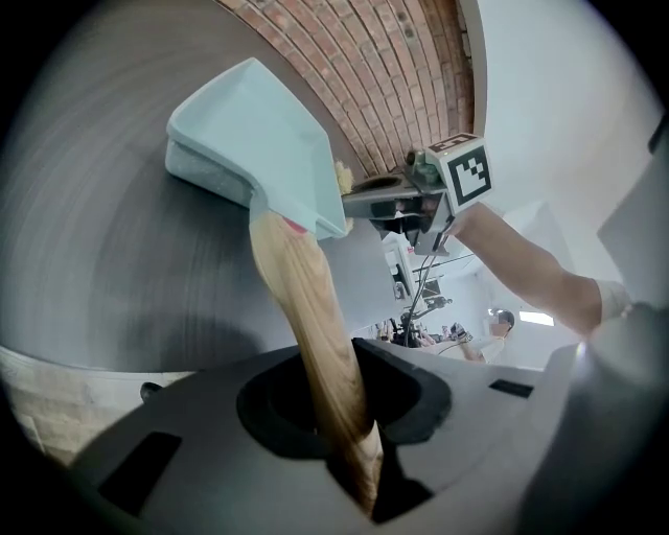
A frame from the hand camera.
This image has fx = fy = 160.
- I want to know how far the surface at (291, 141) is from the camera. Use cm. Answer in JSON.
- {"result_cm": 17.2}
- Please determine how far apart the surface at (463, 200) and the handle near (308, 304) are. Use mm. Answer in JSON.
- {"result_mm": 182}
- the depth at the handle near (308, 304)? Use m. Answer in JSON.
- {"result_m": 0.080}
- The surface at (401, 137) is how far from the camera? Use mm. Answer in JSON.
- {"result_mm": 643}
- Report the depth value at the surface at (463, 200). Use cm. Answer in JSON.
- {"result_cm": 13.4}
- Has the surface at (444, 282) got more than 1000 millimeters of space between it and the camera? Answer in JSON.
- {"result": true}
